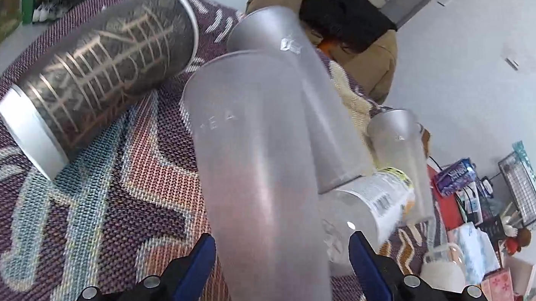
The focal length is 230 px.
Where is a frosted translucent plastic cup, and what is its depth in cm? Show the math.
Location: (242, 100)
Endpoints: (205, 203), (315, 181)
Apparent span = √((315 − 205)² + (203 − 181)²) = 112 px
Real span ≈ 6.2 cm
Distance from the camera = focal length × real span / apparent span = 230 × 6.2 / 112 = 12.7 cm
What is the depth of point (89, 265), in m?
0.092
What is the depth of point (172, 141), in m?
0.162
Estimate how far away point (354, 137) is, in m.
0.204
